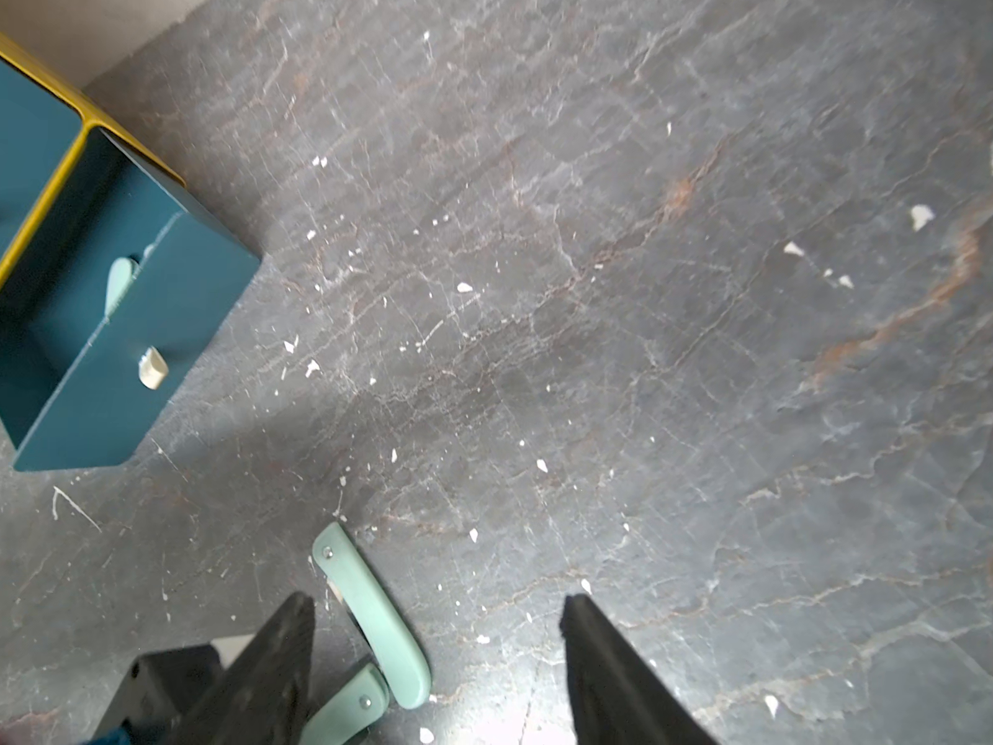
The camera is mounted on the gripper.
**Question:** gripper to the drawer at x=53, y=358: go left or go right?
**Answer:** left

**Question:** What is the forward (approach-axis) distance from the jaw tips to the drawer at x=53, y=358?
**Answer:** approx. 25.1 centimetres

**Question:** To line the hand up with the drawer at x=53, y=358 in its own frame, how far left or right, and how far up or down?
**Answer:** left by 32.7 centimetres, down by 5.7 centimetres

